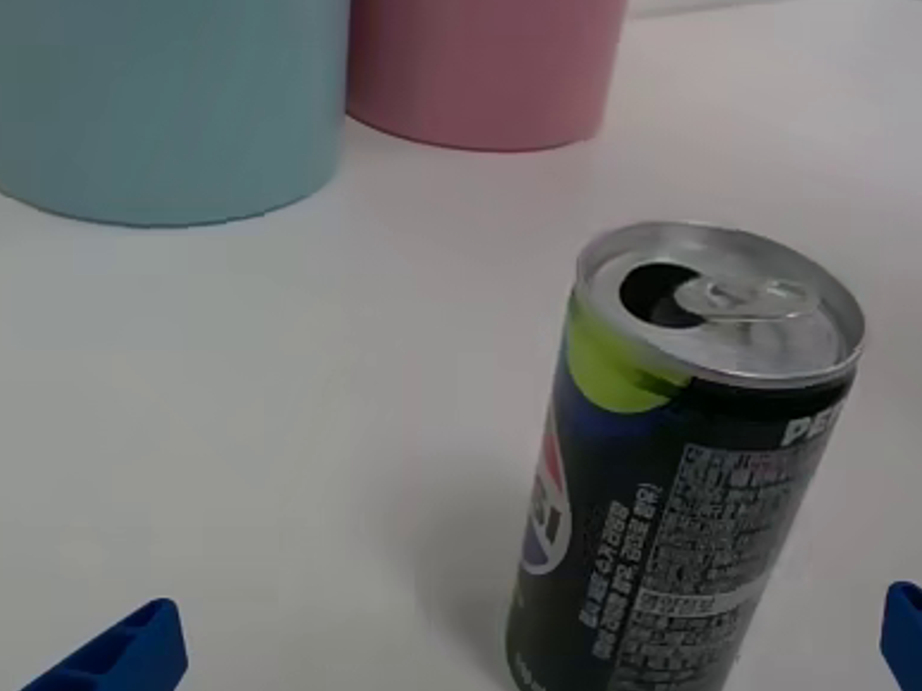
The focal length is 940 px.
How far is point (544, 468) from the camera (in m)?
0.18
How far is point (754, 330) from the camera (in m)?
0.16
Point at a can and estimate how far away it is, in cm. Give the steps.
Location: (677, 513)
Opposite edges: (537, 459), (793, 516)
Span in the image = sqrt((793 - 537)^2 + (516 - 459)^2) = 262 px
Actual span: about 4.9 cm
Depth = focal length * actual span / span in the image = 940 * 4.9 / 262 = 17.6 cm
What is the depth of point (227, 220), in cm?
36.8
